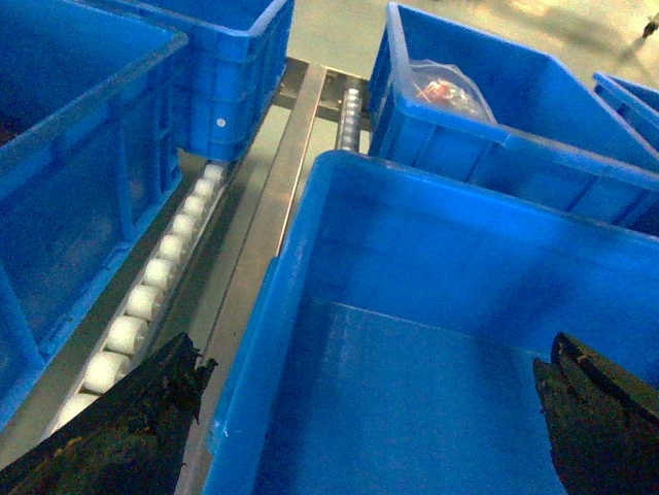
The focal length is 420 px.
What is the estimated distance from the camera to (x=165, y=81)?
1.261ft

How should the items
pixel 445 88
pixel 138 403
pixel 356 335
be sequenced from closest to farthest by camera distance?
pixel 138 403 → pixel 356 335 → pixel 445 88

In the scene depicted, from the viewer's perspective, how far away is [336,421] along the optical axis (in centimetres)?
34.0

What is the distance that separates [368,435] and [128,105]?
0.327 metres

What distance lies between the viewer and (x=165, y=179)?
45.7 cm

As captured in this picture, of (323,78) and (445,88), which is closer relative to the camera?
(445,88)

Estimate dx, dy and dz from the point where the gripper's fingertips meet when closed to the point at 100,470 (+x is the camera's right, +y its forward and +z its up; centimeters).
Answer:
(-4.6, -3.6, -1.1)

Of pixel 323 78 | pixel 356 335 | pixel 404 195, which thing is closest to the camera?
pixel 404 195

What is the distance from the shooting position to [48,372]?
1.041ft

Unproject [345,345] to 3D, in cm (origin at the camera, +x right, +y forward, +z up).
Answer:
(0.5, 38.6, -8.3)

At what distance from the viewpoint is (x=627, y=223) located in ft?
1.676

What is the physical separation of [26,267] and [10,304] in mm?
24

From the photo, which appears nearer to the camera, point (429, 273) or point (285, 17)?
point (429, 273)

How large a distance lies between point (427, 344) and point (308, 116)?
17.85 inches

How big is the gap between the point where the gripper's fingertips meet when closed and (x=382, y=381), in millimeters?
289

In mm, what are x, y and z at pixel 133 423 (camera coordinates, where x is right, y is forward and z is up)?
(-36, 72, -29)

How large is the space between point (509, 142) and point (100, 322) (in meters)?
0.432

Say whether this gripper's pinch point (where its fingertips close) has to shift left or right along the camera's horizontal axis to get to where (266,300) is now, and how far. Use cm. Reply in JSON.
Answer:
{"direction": "left", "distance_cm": 4.4}

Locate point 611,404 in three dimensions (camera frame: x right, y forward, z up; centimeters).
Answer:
(5.1, 7.8, -2.8)

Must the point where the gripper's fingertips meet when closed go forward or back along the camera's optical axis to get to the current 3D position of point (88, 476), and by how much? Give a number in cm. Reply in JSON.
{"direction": "back", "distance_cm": 3.8}

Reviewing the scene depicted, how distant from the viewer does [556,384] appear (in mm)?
95

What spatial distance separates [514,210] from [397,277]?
0.383ft

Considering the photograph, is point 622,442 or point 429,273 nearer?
point 622,442

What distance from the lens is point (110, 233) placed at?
1.201 ft

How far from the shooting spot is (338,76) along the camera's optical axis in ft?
2.802

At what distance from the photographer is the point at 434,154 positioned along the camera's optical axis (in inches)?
18.17

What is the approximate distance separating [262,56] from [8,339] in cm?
42.2
